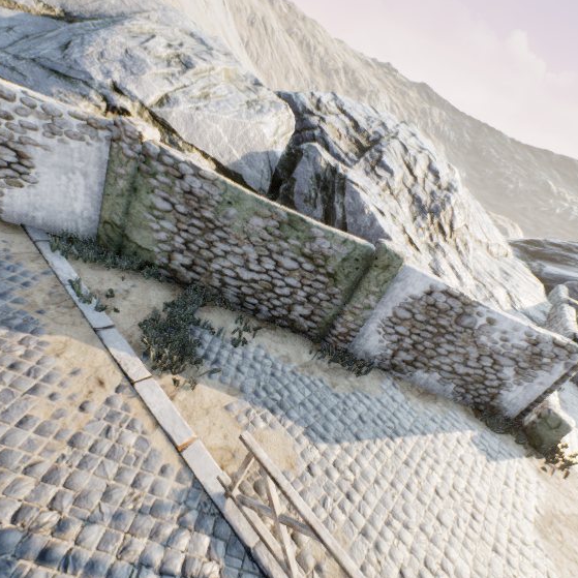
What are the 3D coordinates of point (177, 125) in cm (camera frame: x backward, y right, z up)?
(-876, -286, 422)

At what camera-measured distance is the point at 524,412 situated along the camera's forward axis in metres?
9.24

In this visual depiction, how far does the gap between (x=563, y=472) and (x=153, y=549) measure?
10437 mm

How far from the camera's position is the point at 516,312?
12.8m

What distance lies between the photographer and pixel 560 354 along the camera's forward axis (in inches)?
326

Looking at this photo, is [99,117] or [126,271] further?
[126,271]

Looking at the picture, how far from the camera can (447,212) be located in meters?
14.8

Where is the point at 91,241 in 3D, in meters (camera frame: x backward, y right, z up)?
(-8.43, -4.85, 1.17)

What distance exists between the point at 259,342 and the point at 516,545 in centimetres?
658

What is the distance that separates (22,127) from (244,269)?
5.35 m

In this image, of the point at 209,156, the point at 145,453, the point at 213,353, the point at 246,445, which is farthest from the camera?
the point at 209,156

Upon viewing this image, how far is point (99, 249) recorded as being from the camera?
8400 mm

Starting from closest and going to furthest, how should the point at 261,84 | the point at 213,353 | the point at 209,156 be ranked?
the point at 213,353, the point at 209,156, the point at 261,84

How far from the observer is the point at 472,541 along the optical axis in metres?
5.83

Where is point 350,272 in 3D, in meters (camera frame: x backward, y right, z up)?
(-7.99, 1.50, 0.40)

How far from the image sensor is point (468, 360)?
8728 mm

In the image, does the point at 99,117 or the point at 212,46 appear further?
the point at 212,46

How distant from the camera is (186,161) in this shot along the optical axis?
24.2ft

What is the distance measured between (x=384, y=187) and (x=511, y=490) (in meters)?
10.8

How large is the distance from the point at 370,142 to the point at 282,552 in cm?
1571

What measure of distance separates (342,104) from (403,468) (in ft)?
54.4

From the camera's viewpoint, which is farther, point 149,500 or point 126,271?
point 126,271

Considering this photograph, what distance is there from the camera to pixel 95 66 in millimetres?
8356
